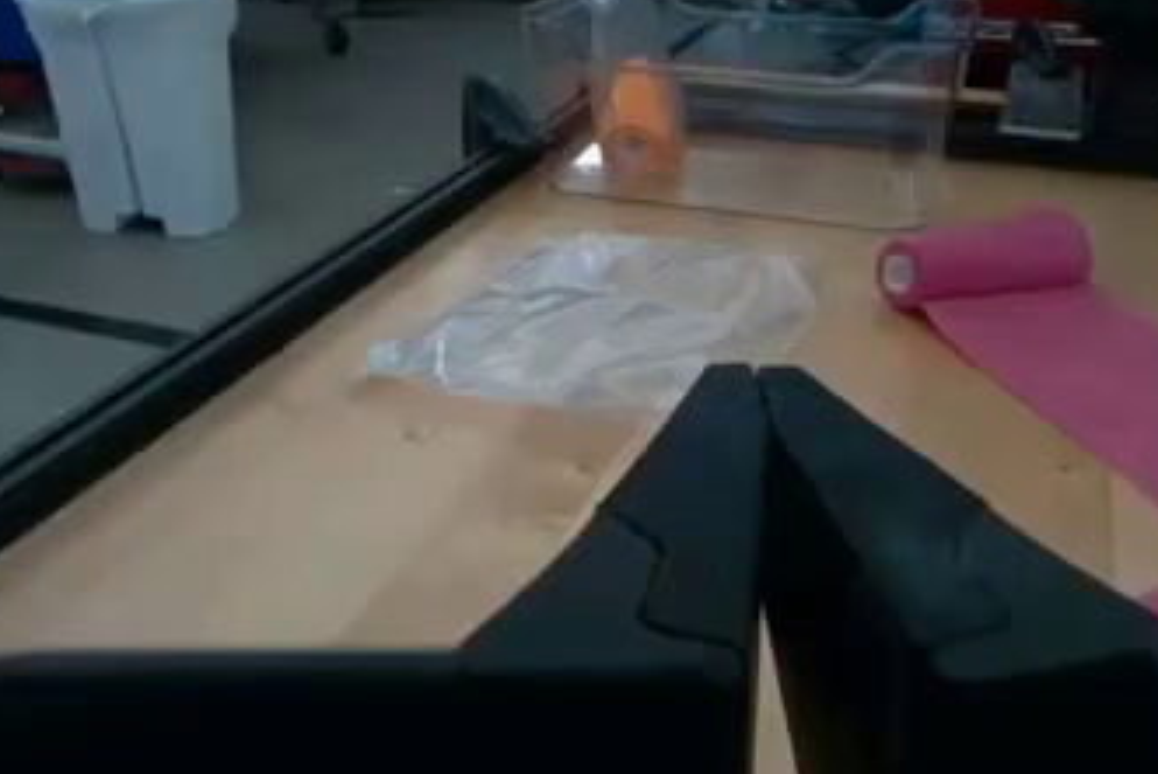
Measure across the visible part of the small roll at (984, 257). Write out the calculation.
Actual size: about 10.2 cm
Edge pixels: (881, 273), (1088, 242)
Size in the image = sqrt((1088 - 881)^2 + (273 - 242)^2) = 209 px
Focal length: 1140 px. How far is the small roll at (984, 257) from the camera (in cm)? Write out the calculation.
Depth = focal length * actual size / size in the image = 1140 * 10.2 / 209 = 55.6 cm
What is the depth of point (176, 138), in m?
2.555
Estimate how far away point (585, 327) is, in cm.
50.3
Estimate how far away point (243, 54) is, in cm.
406.3
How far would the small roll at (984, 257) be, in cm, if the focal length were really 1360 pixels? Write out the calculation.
Depth = focal length * actual size / size in the image = 1360 * 10.2 / 209 = 66.4 cm
